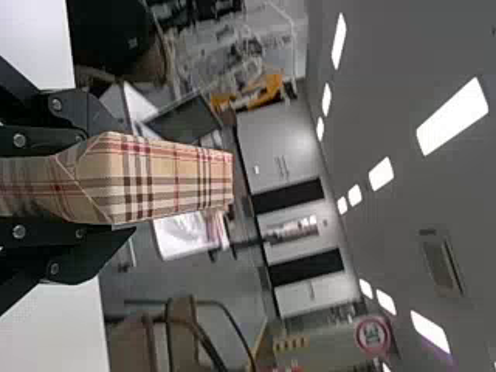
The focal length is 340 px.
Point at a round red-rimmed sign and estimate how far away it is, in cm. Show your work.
Pixel: (372, 329)
Opposite edges: (355, 335), (389, 335)
Apparent size = 389 - 355 = 34 px
Actual size ≈ 44.0 cm
Distance from the camera = focal length * actual size / apparent size = 340 * 44.0 / 34 = 440.0 cm
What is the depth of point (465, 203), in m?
3.054
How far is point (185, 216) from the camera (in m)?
1.319
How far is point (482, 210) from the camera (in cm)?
281.8
